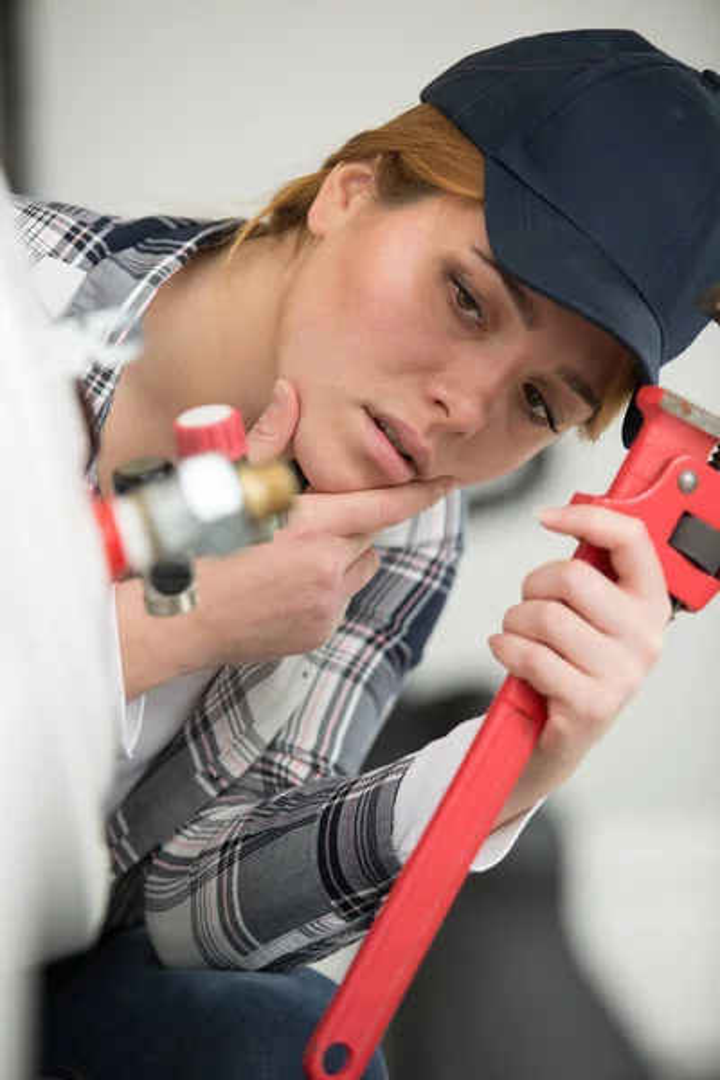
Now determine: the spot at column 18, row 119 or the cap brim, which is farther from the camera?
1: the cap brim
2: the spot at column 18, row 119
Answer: 2
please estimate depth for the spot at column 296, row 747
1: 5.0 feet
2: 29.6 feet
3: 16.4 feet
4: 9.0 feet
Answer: 1
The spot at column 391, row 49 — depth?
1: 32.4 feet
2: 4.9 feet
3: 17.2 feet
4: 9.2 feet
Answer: 2
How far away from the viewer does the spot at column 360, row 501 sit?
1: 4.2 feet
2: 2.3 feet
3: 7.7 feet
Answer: 1
